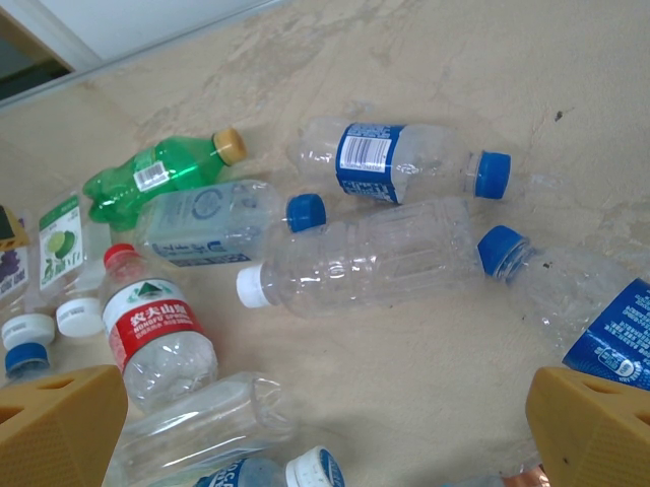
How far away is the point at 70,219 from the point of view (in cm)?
39.8

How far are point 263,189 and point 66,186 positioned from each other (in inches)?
13.34

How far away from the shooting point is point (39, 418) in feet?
0.225

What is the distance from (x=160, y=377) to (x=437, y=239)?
0.633ft

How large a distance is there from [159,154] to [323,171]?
0.156 m

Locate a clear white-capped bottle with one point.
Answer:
(376, 254)

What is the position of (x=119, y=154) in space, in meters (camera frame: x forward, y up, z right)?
(0.485, 0.105, -0.248)

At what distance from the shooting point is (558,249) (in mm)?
213

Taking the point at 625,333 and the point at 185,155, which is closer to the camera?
the point at 625,333

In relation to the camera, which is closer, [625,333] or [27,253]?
[625,333]

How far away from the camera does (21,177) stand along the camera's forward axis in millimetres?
553

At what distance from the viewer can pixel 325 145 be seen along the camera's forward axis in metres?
0.294

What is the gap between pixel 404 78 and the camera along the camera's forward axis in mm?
361

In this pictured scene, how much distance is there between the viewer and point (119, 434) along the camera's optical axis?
0.093 metres

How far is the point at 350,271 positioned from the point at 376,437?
10.8cm

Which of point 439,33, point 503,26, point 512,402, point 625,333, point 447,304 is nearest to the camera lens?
point 625,333

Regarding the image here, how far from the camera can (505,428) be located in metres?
0.228

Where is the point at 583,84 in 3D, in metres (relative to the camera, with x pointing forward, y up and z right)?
(0.294, 0.116, 0.193)
